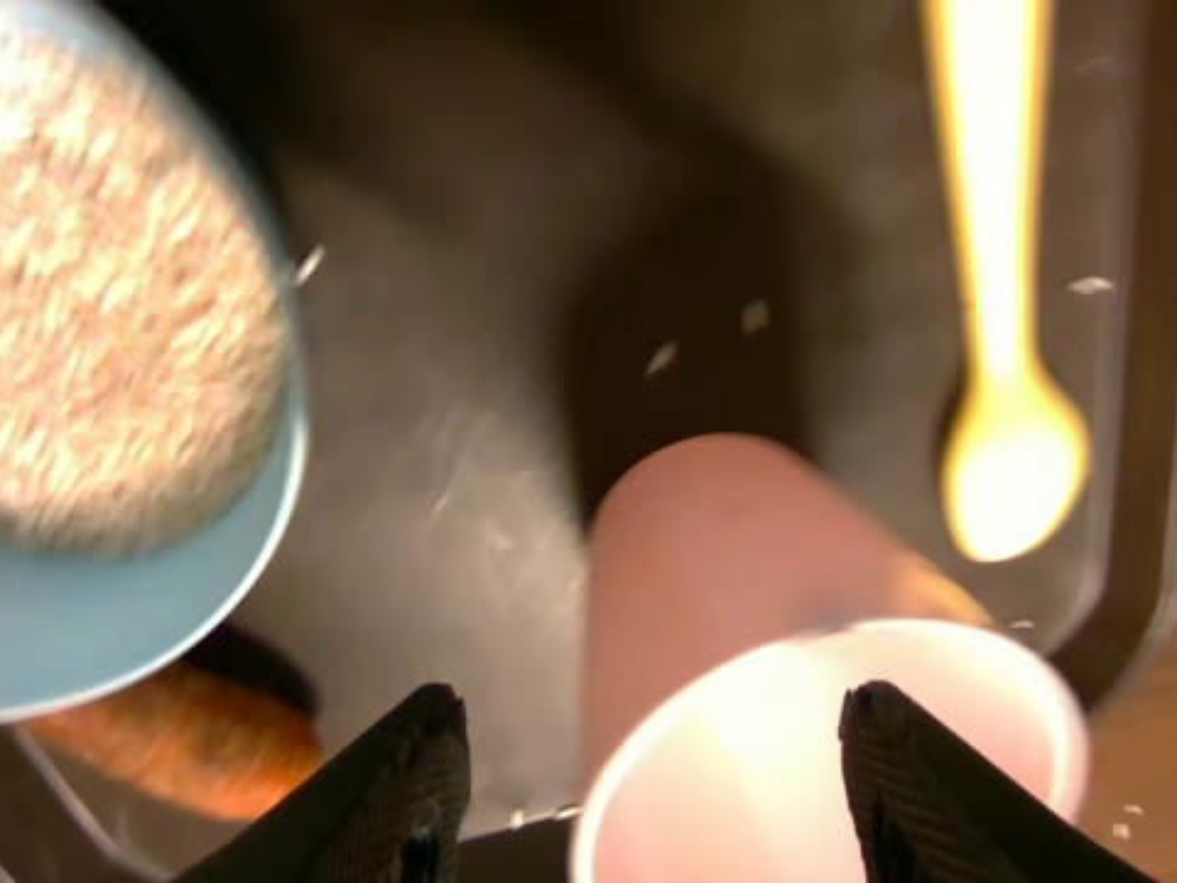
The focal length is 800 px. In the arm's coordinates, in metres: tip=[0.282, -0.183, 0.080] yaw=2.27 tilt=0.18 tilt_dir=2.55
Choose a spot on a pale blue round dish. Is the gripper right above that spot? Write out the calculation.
Pale blue round dish: at (1, 634)
Where the gripper would land: (575, 439)
Gap right in the image ≈ -0.107 m
Gap up in the image ≈ -0.022 m
Image right, in the arm's axes = (cos(yaw), sin(yaw)) = (cos(2.27), sin(2.27)) = (-0.644, 0.765)
Image up, in the arm's axes = (-sin(yaw), cos(yaw)) = (-0.765, -0.644)
Move = gap right × image right + gap up × image up = -0.107 × (-0.644, 0.765) + (-0.022) × (-0.765, -0.644) = (0.086, -0.068) m
Goal = tip + move = (0.282, -0.183) + (0.086, -0.068) = (0.368, -0.251) m
Length of the move = √(0.086² + (-0.068)²) = 0.110 m
Lined up (within 0.02 m)? 0.110 ≥ 0.02, so no
